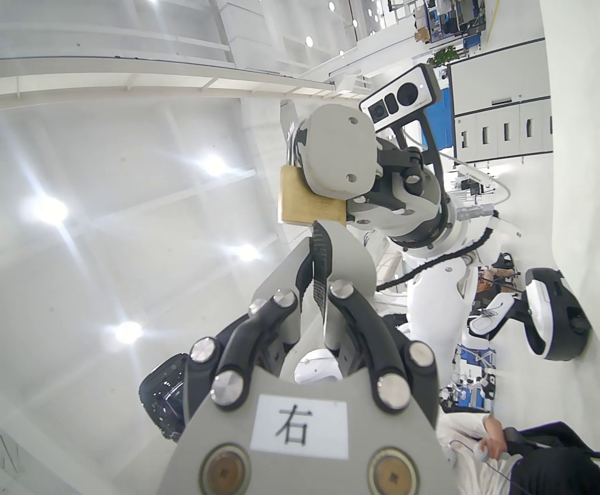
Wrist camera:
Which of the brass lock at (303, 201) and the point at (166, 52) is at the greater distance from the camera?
the point at (166, 52)
